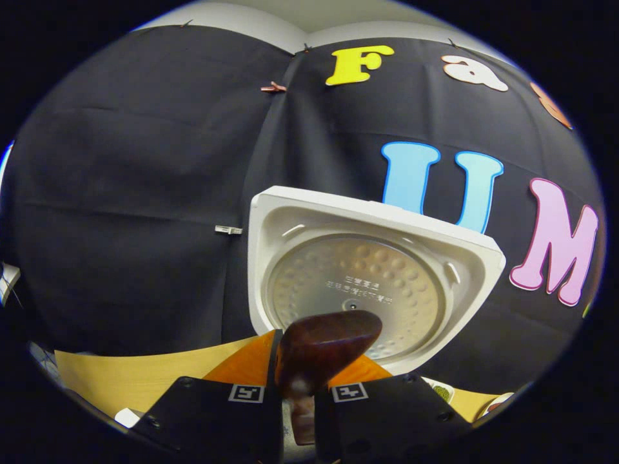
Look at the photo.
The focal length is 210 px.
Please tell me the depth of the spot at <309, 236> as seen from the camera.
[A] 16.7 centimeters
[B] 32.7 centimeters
A
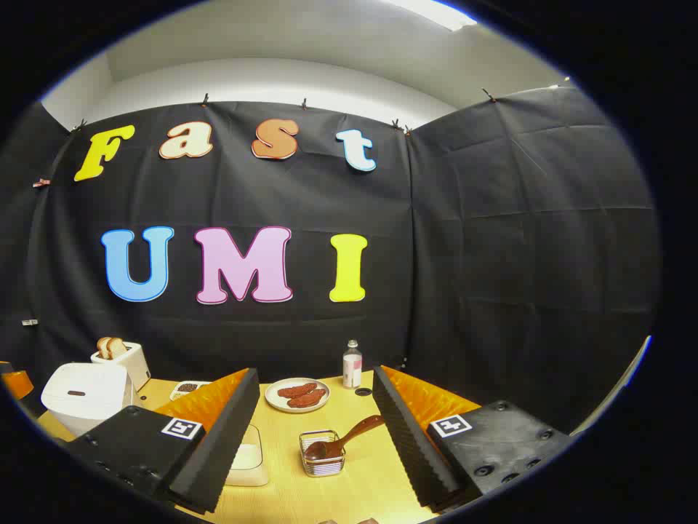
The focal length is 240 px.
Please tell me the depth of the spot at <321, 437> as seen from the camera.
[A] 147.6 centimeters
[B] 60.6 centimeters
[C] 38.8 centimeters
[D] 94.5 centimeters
C
